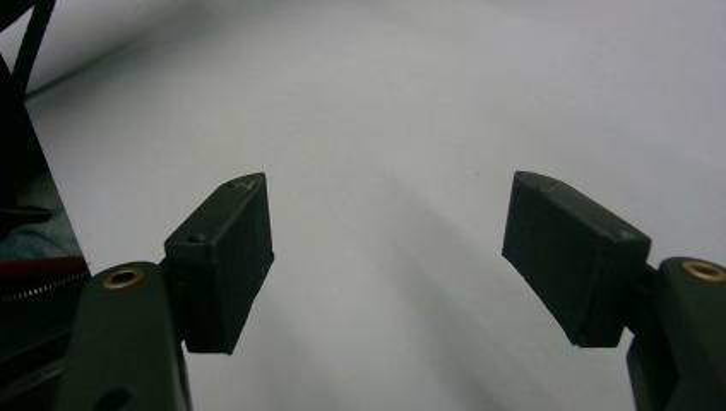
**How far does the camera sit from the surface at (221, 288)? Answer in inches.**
The depth is 2.8in.

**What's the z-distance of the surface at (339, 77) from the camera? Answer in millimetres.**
Roughly 249mm.

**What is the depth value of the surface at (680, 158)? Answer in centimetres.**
Roughly 16.8cm.

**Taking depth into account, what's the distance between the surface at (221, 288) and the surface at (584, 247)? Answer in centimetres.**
Roughly 7.4cm.

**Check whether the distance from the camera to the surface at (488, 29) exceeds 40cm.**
No

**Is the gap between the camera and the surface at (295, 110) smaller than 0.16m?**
No

